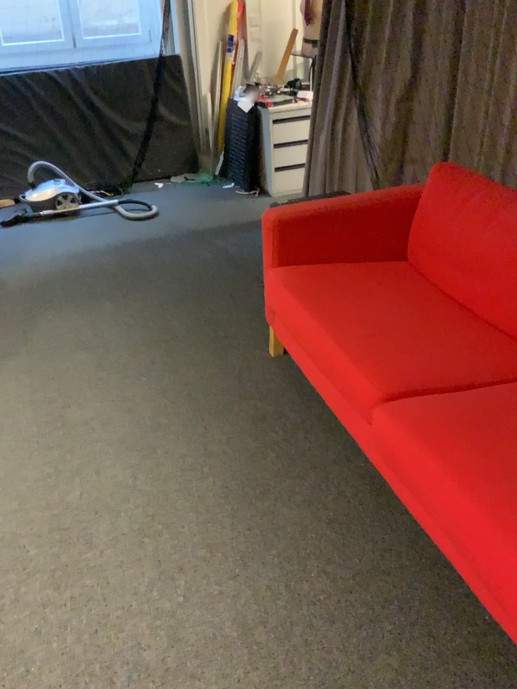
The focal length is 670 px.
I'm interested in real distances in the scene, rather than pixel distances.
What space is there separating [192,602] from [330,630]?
1.18ft

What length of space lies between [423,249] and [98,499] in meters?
1.49

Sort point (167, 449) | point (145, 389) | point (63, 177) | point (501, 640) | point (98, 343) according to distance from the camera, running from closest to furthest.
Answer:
point (501, 640)
point (167, 449)
point (145, 389)
point (98, 343)
point (63, 177)

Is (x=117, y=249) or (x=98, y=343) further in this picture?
(x=117, y=249)

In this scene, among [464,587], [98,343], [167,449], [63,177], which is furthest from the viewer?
[63,177]

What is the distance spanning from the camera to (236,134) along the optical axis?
16.3 feet

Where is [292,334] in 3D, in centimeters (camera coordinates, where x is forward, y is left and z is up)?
(236, -12, 4)

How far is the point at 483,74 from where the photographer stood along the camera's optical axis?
2764mm

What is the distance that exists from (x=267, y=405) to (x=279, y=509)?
1.82 feet

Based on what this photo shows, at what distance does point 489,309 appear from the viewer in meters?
2.20

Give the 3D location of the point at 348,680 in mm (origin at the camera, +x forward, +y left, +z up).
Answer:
(1548, -207, -773)

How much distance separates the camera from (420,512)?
1.58 metres

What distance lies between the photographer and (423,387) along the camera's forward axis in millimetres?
1883

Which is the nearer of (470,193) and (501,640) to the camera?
(501,640)

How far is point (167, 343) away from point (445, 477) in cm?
170

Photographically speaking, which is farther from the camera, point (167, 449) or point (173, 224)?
point (173, 224)

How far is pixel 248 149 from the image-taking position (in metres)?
4.85

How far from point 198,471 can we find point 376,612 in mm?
756

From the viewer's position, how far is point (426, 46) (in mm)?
3052

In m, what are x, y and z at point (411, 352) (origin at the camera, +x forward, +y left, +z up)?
(2.02, -0.46, -0.02)

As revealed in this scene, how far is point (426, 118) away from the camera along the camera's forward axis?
3.17m

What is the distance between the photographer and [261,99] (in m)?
4.67

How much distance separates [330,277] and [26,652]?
1.54 meters
